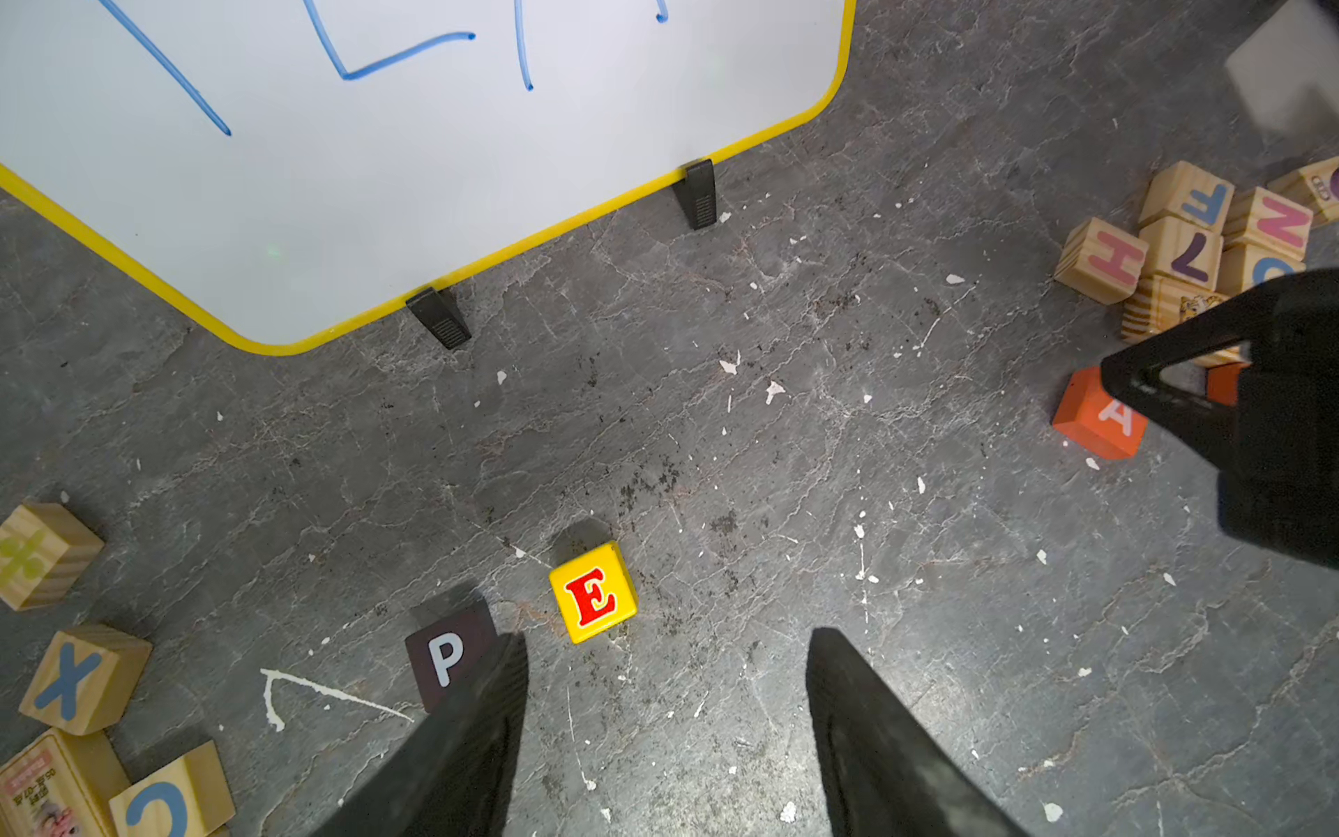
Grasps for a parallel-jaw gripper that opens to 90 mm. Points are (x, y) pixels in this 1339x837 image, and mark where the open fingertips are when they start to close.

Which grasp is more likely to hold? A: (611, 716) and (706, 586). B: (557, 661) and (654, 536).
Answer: B

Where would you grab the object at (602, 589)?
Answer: [[543, 613], [651, 559]]

